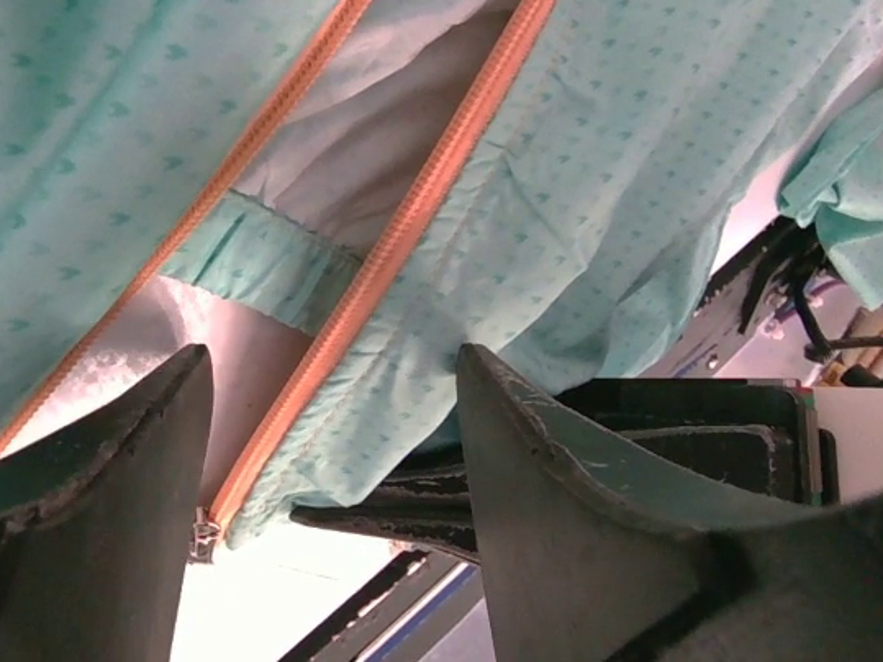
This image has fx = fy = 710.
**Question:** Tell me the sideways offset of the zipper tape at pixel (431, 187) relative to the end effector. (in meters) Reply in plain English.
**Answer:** I'd say 0.020 m to the right.

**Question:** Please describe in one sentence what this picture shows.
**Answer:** The picture shows a close view, past the fingers of a gripper, of a light teal fabric item with a small heart-like print and an unfastened zipper, with black mechanical equipment beside it.

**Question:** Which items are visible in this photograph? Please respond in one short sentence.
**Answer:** Patterned fabric with an open zipper, gripper fingers, a black mechanical device and some dark cables are visible.

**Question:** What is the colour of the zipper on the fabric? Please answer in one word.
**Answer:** Orange

